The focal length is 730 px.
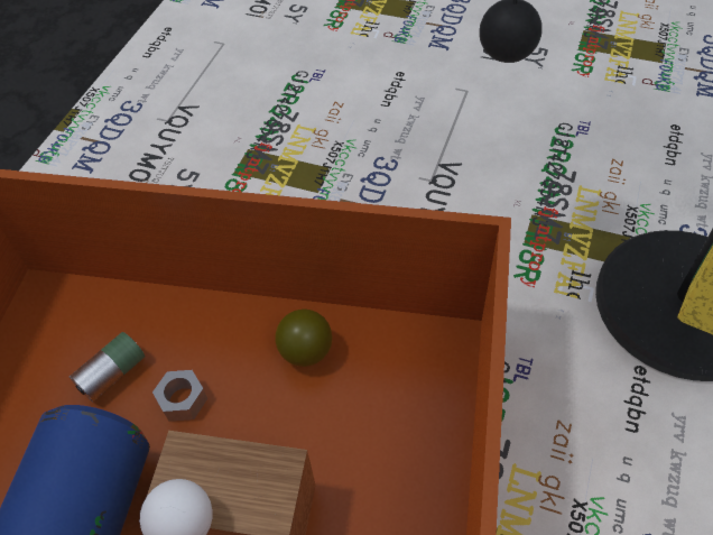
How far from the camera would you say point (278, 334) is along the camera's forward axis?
0.54 meters

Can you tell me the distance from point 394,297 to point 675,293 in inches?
8.61

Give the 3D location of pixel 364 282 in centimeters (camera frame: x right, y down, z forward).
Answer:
(0.6, 1.1, 55.7)

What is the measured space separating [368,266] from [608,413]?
203 millimetres

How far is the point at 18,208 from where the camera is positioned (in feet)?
1.81

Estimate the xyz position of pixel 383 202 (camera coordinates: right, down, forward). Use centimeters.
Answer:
(2.5, -5.8, 65.5)

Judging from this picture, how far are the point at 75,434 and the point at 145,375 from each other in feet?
0.36

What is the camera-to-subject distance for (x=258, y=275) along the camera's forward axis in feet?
1.88

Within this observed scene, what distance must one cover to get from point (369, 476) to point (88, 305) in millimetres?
272

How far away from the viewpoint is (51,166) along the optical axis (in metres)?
0.70

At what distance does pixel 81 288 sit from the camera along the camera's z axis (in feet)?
2.00

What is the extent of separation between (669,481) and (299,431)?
0.26 m

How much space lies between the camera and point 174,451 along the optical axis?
1.492ft

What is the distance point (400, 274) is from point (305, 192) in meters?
0.17

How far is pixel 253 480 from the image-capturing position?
442 mm

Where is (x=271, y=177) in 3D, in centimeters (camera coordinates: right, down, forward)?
(-7.9, -8.4, 67.9)

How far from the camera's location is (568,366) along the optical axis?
0.55 m

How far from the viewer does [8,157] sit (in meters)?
1.96
